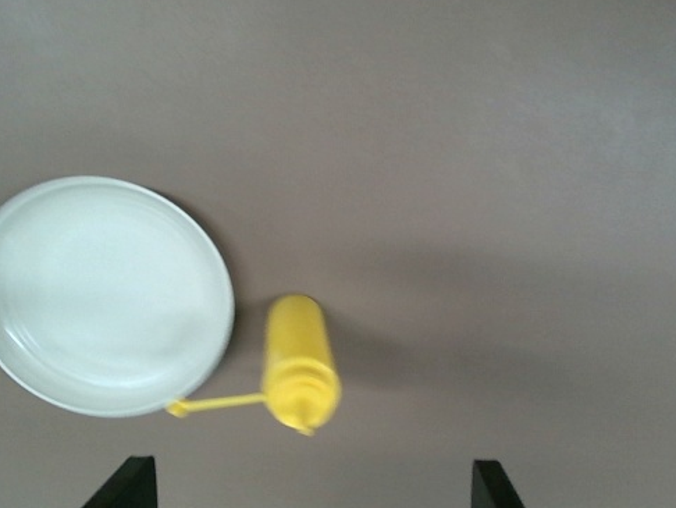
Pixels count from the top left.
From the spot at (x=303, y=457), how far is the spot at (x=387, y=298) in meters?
Roughly 0.176 m
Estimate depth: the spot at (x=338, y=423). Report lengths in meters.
Roughly 0.504 m
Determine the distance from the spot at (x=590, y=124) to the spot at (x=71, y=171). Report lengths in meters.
Roughly 0.433 m
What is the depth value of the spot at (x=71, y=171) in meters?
Roughly 0.432 m
